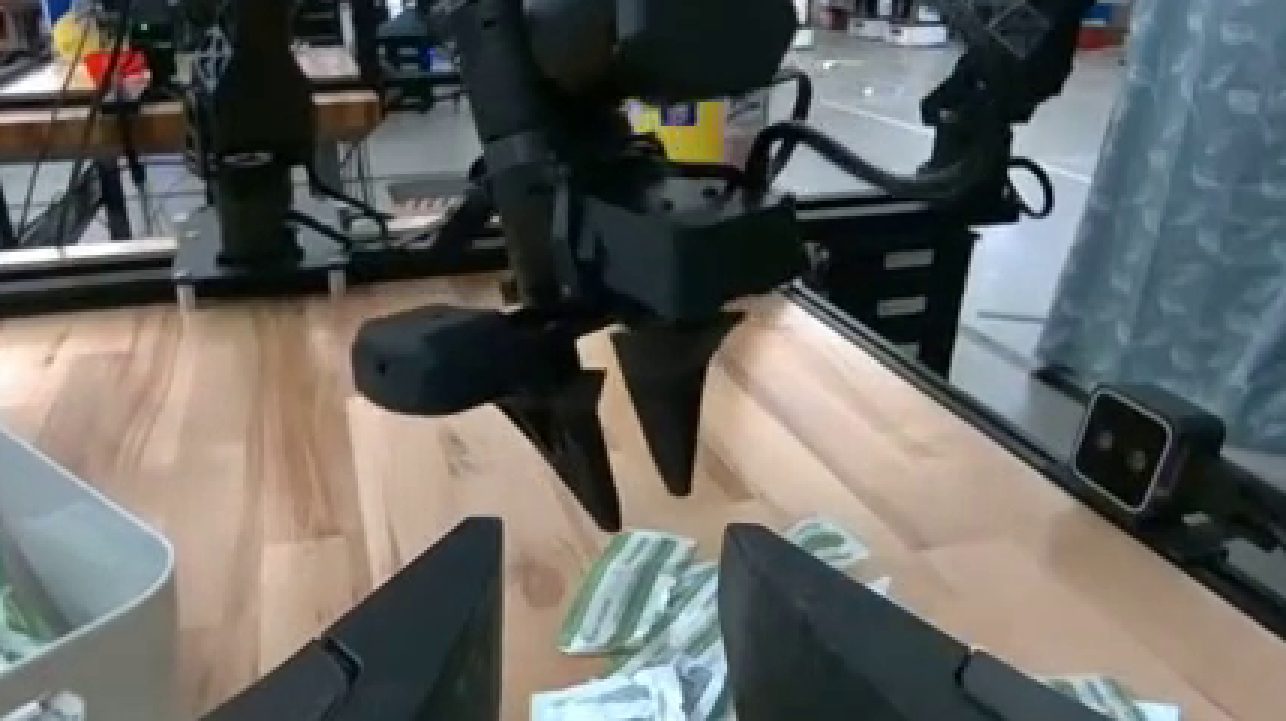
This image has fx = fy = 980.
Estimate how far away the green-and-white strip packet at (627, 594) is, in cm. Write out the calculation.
Real size ≈ 3.4 cm
Edges: (586, 574), (661, 612)
Size in the image = √((661 − 586)² + (612 − 574)²) = 84 px
Depth = focal length × real size / size in the image = 980 × 3.4 / 84 = 39.7 cm
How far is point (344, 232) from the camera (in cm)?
76.3
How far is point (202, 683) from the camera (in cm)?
33.9
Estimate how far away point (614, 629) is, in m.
0.357
